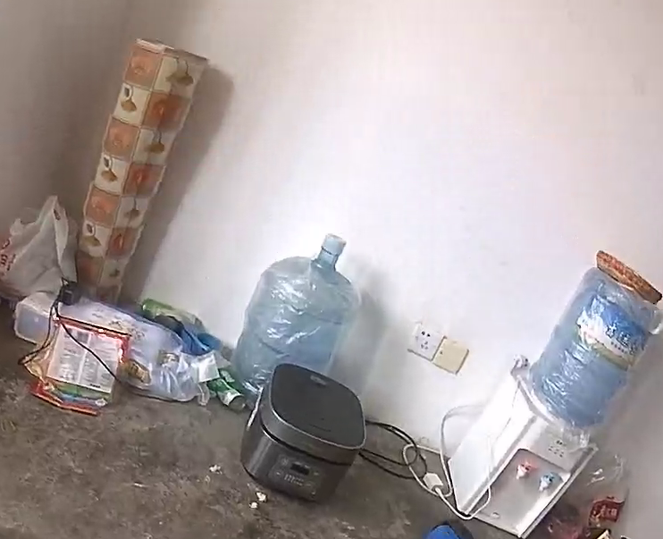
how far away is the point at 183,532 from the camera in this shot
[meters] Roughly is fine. It's about 0.92 meters away.
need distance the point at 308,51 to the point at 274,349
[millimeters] About 827 millimeters, straight-line.
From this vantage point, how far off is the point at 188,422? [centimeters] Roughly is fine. The camera is 124 centimeters from the point at 188,422.
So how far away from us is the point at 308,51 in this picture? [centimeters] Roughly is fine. Looks like 146 centimeters.
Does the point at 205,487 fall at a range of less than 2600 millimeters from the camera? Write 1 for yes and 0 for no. 1
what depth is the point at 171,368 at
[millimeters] It's about 1289 millimeters away.
